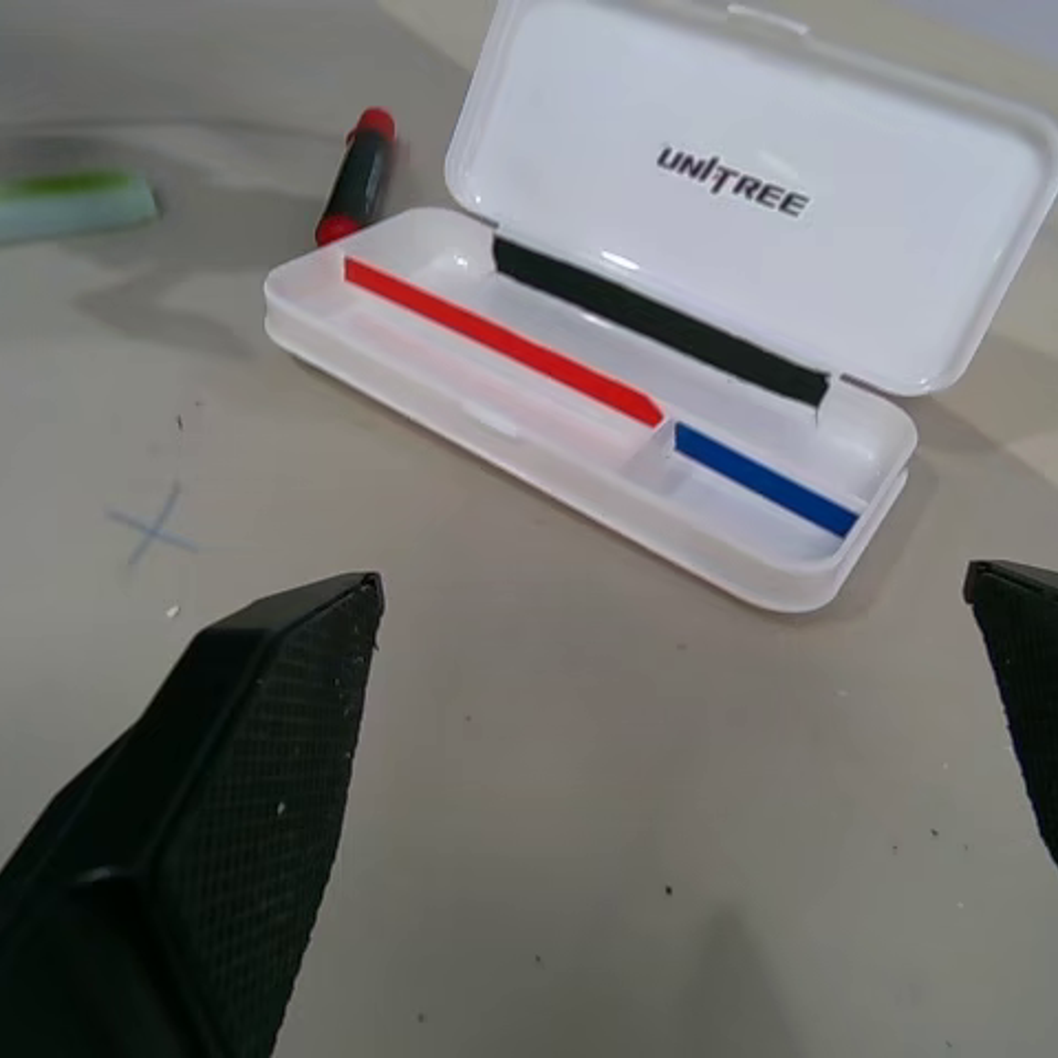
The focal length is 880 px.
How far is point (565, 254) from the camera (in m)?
0.27
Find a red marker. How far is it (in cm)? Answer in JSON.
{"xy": [364, 175], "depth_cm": 31.0}
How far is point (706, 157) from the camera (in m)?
0.24
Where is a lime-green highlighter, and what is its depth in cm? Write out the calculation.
Pixel: (76, 203)
Edge pixels: (30, 180), (38, 238)
Span in pixels = √((38 - 30)² + (238 - 180)²) = 59 px
Physical span ≈ 2.0 cm
Distance from the camera = focal length × physical span / span in pixels = 880 × 2.0 / 59 = 29.8 cm
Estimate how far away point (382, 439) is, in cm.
24.2
